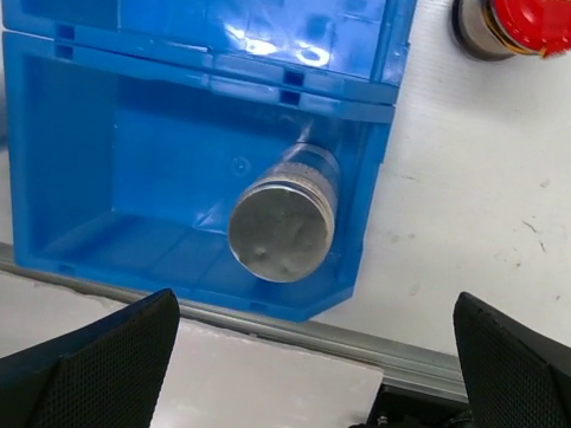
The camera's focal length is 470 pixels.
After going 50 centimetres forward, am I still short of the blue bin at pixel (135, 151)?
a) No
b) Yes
a)
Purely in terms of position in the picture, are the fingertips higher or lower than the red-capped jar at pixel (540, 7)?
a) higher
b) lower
b)
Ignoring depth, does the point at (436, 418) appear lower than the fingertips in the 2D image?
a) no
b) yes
b)
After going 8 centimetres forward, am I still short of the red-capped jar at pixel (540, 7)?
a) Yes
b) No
a)
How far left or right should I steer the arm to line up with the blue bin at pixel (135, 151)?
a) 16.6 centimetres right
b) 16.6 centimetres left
b)
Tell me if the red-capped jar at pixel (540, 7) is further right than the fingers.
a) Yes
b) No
a)
